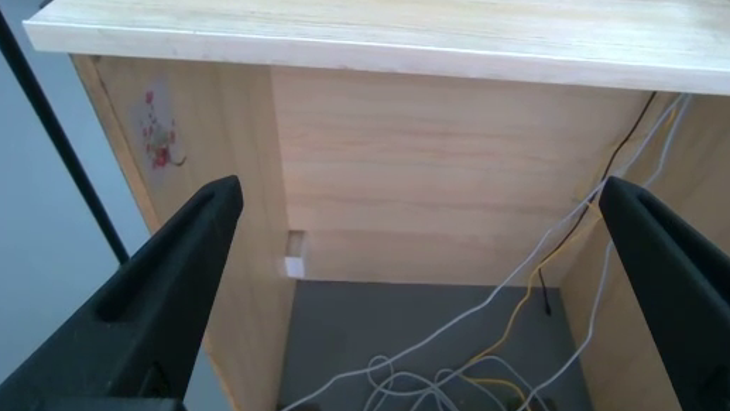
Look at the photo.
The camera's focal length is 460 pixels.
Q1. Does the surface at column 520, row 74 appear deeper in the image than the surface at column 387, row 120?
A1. nope

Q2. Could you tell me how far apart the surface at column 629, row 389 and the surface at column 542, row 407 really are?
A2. 0.202m

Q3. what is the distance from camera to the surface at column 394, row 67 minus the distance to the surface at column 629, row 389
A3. -0.676m

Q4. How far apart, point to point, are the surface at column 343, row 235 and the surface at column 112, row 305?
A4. 1.059m

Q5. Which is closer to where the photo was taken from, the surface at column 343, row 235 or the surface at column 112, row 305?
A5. the surface at column 112, row 305

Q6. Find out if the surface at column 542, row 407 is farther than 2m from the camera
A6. nope

